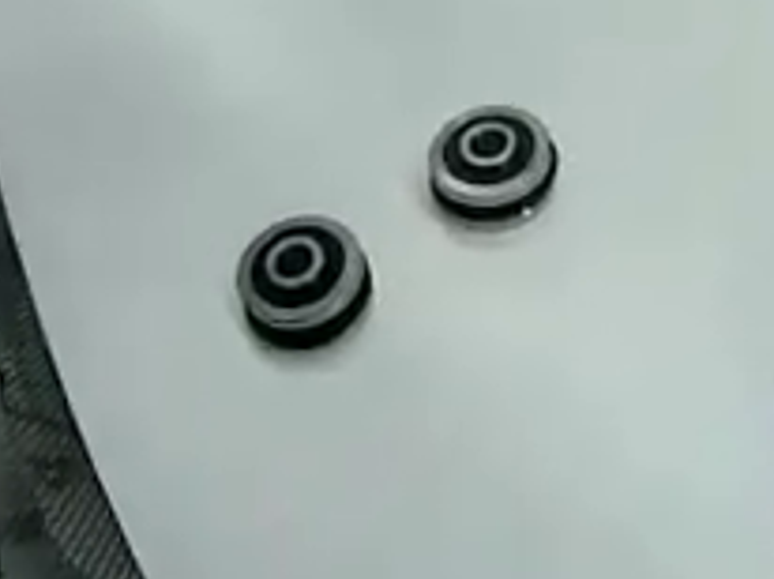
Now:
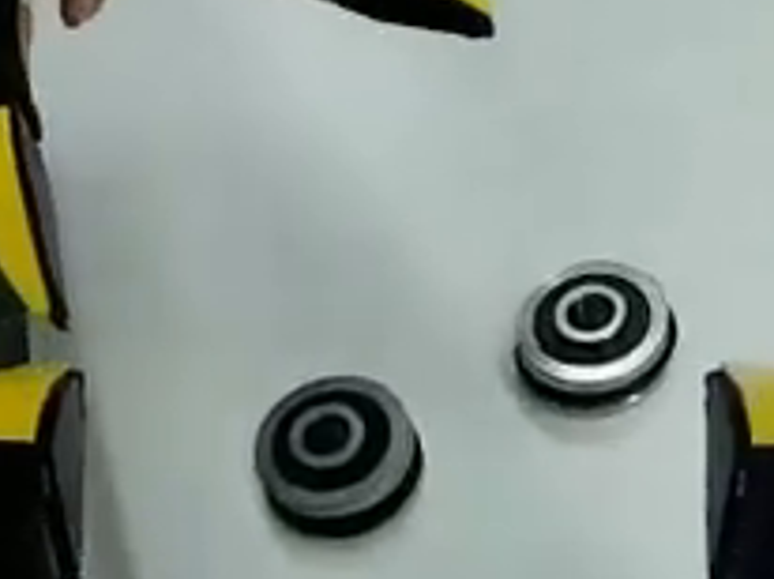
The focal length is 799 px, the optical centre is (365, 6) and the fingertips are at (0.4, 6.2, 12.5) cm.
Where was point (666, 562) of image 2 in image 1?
[592, 383]
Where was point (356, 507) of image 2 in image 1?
[321, 318]
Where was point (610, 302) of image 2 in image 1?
[503, 136]
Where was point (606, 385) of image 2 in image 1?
[503, 200]
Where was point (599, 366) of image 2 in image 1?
[496, 185]
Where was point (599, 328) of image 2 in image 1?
[495, 156]
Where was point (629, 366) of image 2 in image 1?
[520, 184]
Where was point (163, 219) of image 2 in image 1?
[100, 104]
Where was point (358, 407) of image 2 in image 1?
[318, 238]
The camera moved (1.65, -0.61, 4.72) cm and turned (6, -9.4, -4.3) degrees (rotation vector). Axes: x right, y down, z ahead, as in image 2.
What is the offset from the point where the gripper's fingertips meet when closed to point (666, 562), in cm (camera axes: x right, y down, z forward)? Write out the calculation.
In image 1: (592, 383)
Lens distortion: too large to triangulate
Estimated depth ≈ 14.0 cm
Right of the camera ≈ 6.9 cm
Down from the camera ≈ 12.7 cm
Offset = (right, down, depth) - fingertips = (6.9, 12.7, 14.0) - (0.4, 6.2, 12.5) = (6.5, 6.5, 1.5) cm
Would closing now pinch that exact spot? no
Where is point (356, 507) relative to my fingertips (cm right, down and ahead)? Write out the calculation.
In image 1: (321, 318)
Lens distortion: too large to triangulate
Estimated depth ≈ 16.1 cm
Right of the camera ≈ -0.2 cm
Down from the camera ≈ 11.7 cm
Offset = (right, down, depth) - fingertips = (-0.2, 11.7, 16.1) - (0.4, 6.2, 12.5) = (-0.6, 5.5, 3.6) cm
Would closing now pinch that exact spot? no
